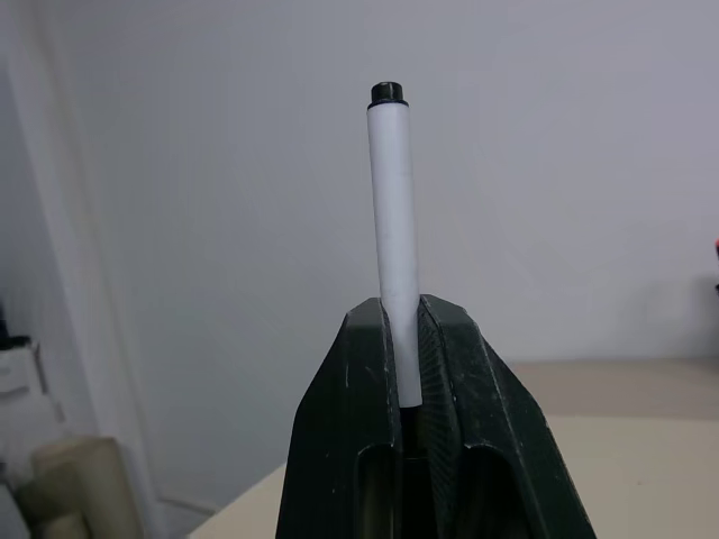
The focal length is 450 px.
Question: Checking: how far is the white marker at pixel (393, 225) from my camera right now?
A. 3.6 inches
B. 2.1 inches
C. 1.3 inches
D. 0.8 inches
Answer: A

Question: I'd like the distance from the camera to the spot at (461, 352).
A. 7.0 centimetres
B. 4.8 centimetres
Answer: A

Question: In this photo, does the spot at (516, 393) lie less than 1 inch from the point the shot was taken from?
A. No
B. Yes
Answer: A

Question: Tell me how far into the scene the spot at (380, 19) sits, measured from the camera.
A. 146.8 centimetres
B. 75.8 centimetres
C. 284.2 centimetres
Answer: B

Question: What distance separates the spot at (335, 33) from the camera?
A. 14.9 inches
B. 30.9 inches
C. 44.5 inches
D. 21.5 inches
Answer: B

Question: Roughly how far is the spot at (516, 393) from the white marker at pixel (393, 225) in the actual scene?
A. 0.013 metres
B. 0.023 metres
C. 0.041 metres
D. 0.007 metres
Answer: C

